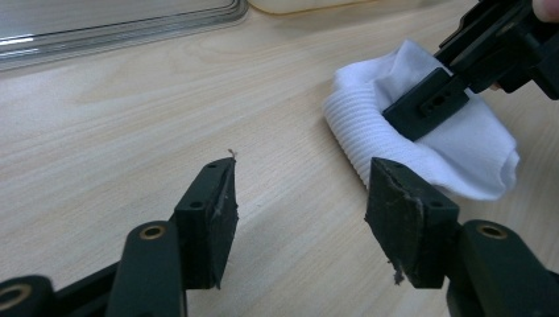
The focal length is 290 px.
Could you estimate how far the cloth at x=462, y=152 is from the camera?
Roughly 0.15 m.

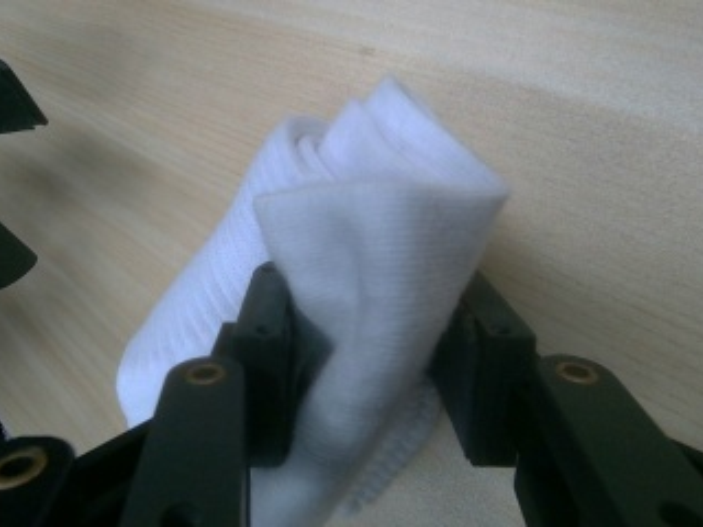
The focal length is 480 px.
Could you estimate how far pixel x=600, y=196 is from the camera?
Roughly 0.10 m.

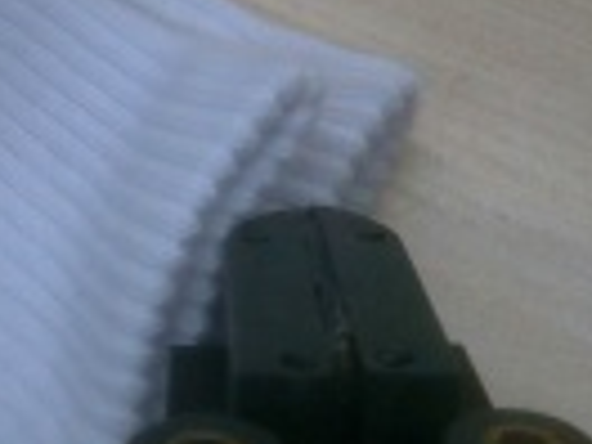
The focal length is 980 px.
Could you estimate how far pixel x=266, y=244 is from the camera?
Roughly 0.09 m.

